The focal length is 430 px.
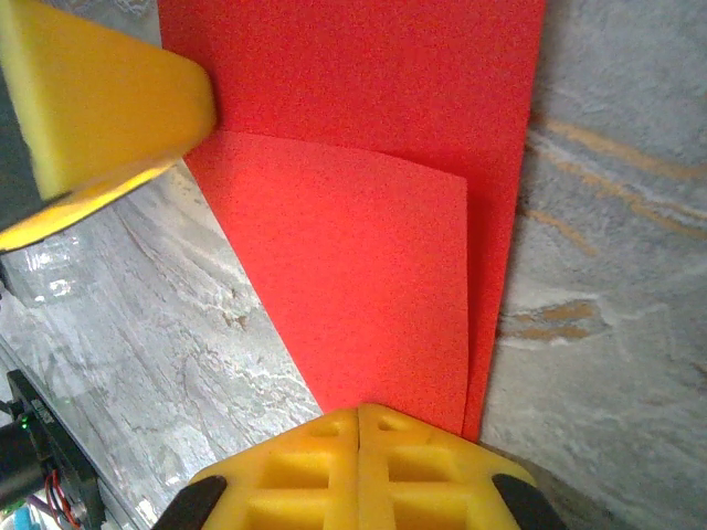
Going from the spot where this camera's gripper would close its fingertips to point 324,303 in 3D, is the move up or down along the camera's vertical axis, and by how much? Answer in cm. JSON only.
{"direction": "up", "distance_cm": 2.7}

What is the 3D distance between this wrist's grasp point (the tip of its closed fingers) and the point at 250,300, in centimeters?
4.4

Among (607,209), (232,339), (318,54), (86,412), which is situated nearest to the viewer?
(607,209)

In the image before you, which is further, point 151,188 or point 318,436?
point 151,188

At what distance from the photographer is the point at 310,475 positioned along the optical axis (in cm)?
7.2

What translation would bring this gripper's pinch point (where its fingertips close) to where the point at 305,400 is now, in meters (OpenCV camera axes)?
(-0.014, -0.002, 0.015)

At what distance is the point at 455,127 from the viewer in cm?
6.3

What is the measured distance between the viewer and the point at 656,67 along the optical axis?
0.155 ft

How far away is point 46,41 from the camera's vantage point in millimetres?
74

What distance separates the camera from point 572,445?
6.5 centimetres

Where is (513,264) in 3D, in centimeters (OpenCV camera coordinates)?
(2.3, 0.0, 6.4)

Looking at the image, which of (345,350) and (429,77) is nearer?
(429,77)

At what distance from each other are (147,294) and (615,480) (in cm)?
15.1

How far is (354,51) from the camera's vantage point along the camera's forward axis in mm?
72

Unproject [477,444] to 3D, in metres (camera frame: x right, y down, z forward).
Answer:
(0.022, 0.032, 0.076)

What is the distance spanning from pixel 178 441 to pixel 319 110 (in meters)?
0.15

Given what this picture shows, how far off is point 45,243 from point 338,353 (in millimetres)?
224

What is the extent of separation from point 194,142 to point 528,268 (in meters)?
0.08

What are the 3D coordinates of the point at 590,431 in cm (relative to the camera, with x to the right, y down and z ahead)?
(3.4, 2.4, 6.2)

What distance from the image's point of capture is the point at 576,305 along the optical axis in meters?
0.06

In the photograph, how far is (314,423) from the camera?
82mm

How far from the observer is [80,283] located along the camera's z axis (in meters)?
0.21

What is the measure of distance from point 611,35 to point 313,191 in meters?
0.05

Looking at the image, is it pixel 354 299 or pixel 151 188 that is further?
pixel 151 188

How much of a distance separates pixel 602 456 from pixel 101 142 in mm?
101

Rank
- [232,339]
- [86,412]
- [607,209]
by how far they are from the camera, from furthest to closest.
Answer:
[86,412], [232,339], [607,209]

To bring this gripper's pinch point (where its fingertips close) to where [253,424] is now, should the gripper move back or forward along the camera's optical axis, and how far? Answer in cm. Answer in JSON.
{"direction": "forward", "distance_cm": 3.6}
